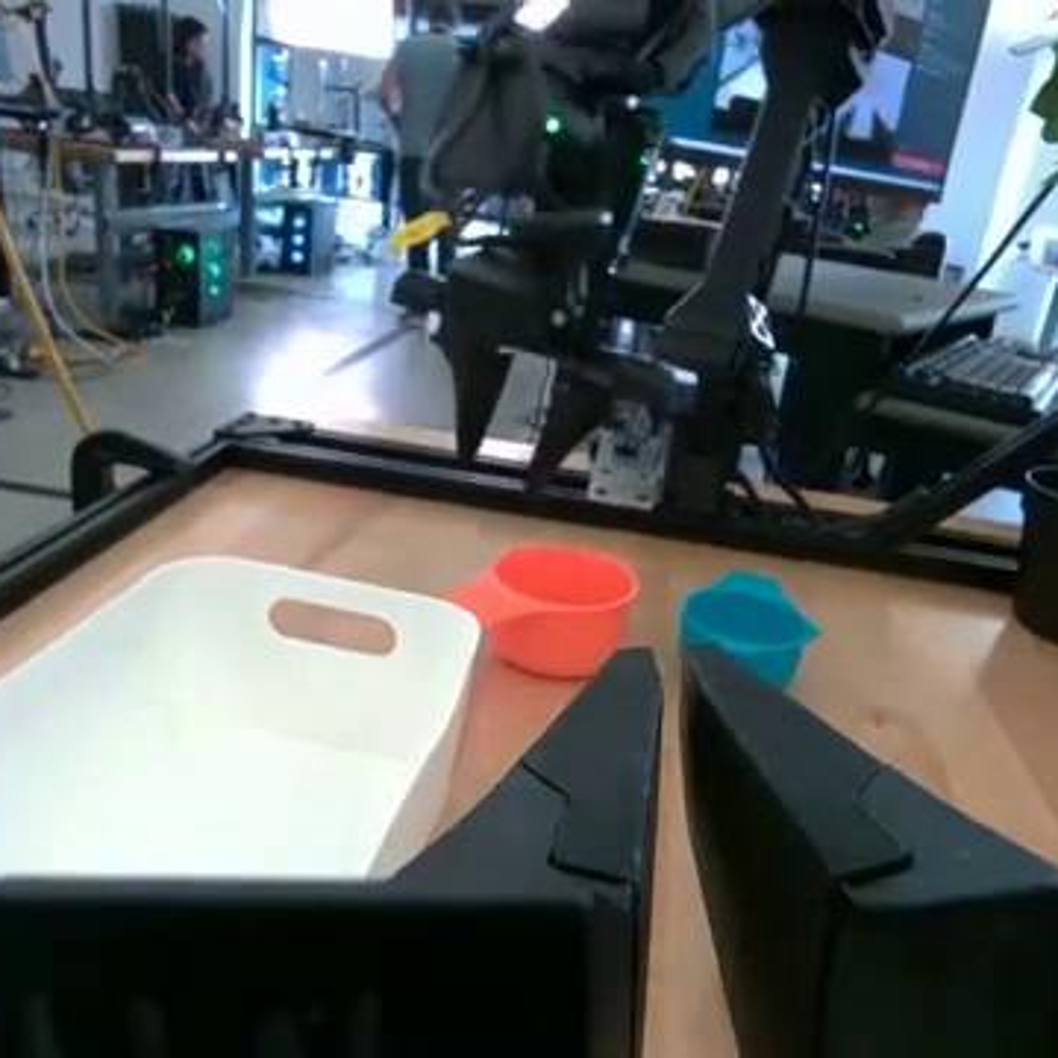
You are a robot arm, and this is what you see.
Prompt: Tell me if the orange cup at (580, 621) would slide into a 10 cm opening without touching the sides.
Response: Yep.

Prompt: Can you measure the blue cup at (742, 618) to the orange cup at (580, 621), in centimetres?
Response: That's roughly 9.9 cm.

